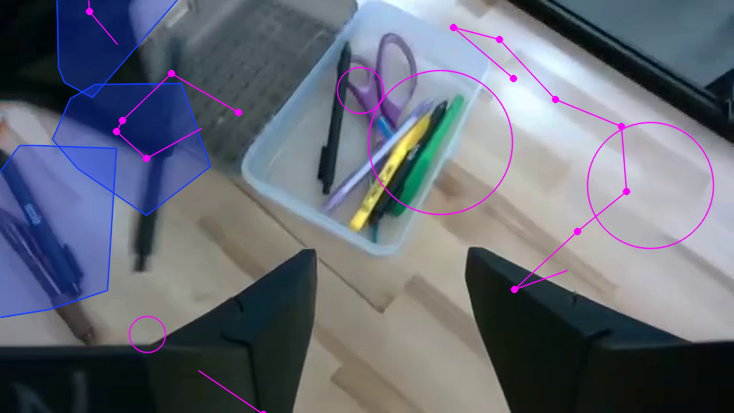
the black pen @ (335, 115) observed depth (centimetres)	32
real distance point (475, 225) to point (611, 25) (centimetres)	29
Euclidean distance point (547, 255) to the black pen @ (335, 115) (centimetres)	21
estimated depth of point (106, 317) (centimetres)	26
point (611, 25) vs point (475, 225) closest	point (475, 225)
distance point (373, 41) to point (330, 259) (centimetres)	22
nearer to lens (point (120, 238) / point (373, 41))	point (120, 238)
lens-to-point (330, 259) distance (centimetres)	29
